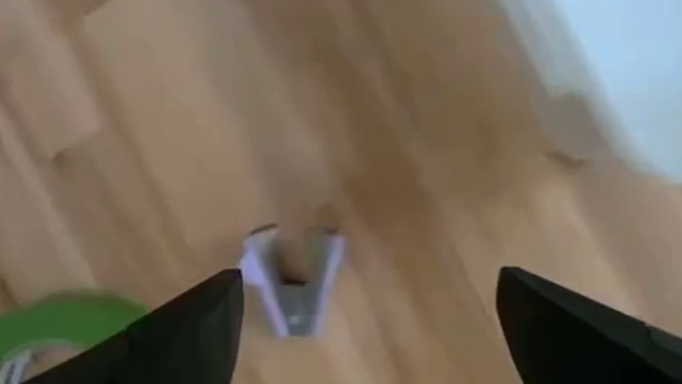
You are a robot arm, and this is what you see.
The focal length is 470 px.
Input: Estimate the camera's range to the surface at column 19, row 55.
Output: 231 mm
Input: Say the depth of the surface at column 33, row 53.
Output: 231 mm
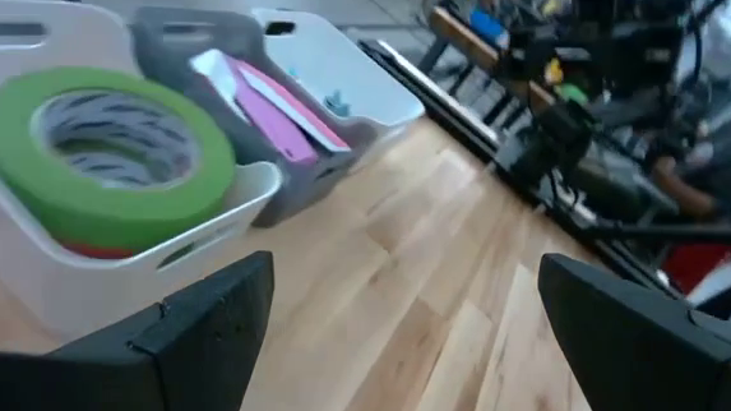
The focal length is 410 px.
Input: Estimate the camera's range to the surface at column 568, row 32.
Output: 496 mm
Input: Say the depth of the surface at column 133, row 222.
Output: 201 mm
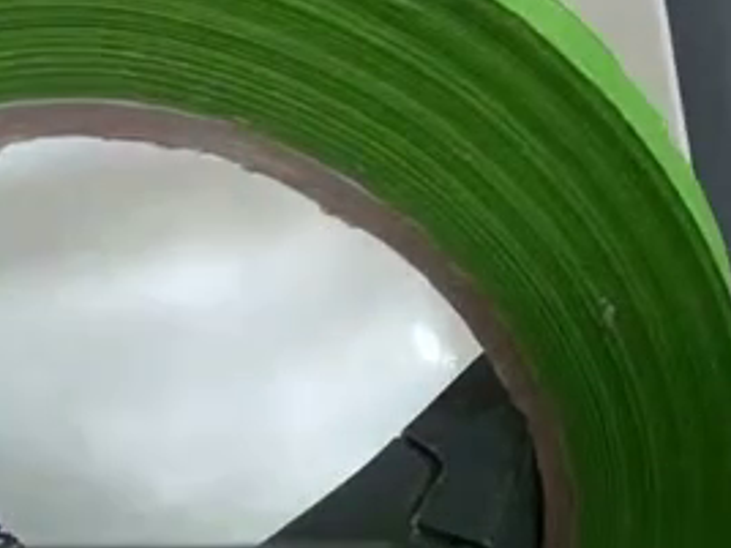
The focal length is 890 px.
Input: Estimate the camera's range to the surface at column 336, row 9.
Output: 69 mm
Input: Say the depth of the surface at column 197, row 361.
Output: 152 mm
